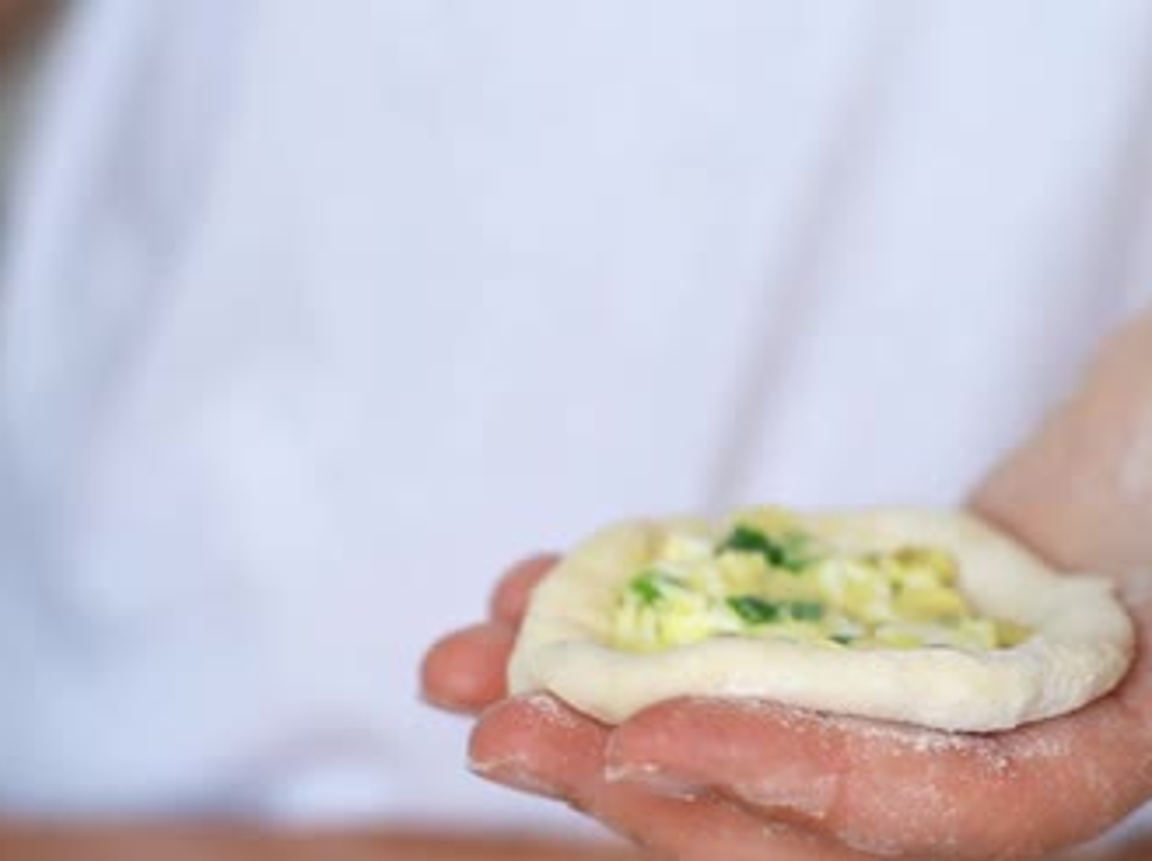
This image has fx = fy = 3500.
**Question:** What's the length of the vector from the flattened dough located at (824, 670) to the yellow filling located at (800, 593)? [inches] Number only.
**Answer:** 2.2

**Question:** The flattened dough located at (824, 670) closer than 32 inches to the lens? (yes/no)
**Answer:** yes

**Question:** depth from camera for the yellow filling located at (800, 593)
[inches] Number only.
**Answer:** 22.9

**Question:** Pick the nearer of the point at (1010, 834) and the point at (351, 187).
**Answer:** point at (1010, 834)

**Question:** Depth to the point at (537, 502), please. [inches] Number only.
**Answer:** 28.2

**Question:** Would you say the point at (239, 250) sits under 70 inches away from the camera? (yes/no)
**Answer:** yes

